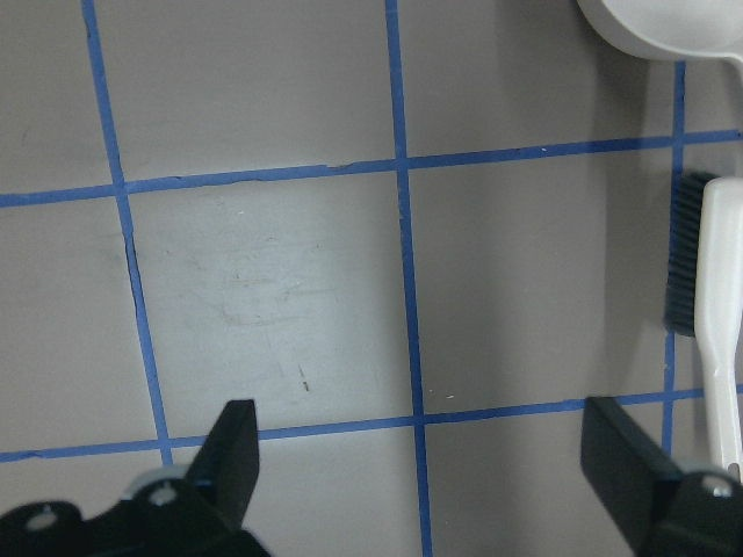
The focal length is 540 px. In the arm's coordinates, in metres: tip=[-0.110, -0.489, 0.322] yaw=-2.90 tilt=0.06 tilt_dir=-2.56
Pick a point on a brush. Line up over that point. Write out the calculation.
Brush: pixel (705, 258)
Spot straight below the gripper: (382, 252)
Offset right in the picture ≈ 0.259 m
Offset up in the picture ≈ -0.002 m
Picture right, in the arm's axes = (cos(yaw), sin(yaw)) = (cos(-2.90), sin(-2.90)) = (-0.971, -0.239)
Picture up, in the arm's axes = (-sin(yaw), cos(yaw)) = (0.239, -0.971)
Move = offset right × picture right + offset up × picture up = 0.259 × (-0.971, -0.239) + (-0.002) × (0.239, -0.971) = (-0.252, -0.060) m
Target = tip + move = (-0.110, -0.489) + (-0.252, -0.060) = (-0.362, -0.549) m
Length of the move = √((-0.252)² + (-0.060)²) = 0.259 m
Lined up before the move (within 0.02 m)? 0.259 ≥ 0.02, so no
